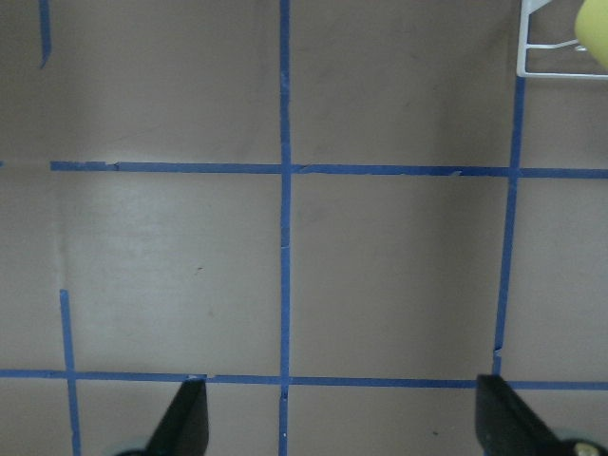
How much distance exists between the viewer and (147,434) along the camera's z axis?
51.6 centimetres

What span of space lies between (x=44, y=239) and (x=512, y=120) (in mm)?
511

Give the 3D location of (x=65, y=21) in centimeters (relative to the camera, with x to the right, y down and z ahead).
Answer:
(-24.2, -20.8, 44.2)

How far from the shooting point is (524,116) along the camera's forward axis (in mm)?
450

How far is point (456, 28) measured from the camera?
0.437 m

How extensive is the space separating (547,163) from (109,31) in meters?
0.467

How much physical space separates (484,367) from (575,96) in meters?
0.303

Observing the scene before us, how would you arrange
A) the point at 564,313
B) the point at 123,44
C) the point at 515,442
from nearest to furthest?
the point at 515,442 → the point at 123,44 → the point at 564,313

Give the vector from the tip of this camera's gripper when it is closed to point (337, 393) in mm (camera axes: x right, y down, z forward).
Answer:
(24, 131, 344)

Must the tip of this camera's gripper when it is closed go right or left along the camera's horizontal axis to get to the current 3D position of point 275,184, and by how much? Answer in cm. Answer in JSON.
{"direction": "left", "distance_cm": 4.4}

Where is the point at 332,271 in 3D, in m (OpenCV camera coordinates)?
(0.029, 0.047, 0.480)

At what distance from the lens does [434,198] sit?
46.5cm

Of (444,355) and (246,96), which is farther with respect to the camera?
(444,355)

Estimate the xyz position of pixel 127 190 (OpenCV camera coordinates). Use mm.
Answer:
(-189, -40, 469)

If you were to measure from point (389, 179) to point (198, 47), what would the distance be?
0.236m

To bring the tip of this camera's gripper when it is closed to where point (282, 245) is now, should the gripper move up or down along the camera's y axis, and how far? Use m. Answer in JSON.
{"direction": "up", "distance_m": 0.039}

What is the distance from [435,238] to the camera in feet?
1.551

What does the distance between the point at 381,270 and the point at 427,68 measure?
21.3cm

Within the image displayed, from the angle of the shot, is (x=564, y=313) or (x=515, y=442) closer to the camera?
(x=515, y=442)

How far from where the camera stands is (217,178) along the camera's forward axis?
18.33 inches

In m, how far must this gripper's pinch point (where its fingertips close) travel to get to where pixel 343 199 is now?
0.321

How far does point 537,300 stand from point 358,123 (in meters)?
0.274

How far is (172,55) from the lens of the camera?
17.56 inches

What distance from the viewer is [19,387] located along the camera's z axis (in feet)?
1.668

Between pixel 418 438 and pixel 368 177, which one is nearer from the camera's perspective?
pixel 368 177

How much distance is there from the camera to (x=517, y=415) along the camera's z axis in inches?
4.63

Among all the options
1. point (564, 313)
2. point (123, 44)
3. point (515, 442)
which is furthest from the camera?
point (564, 313)
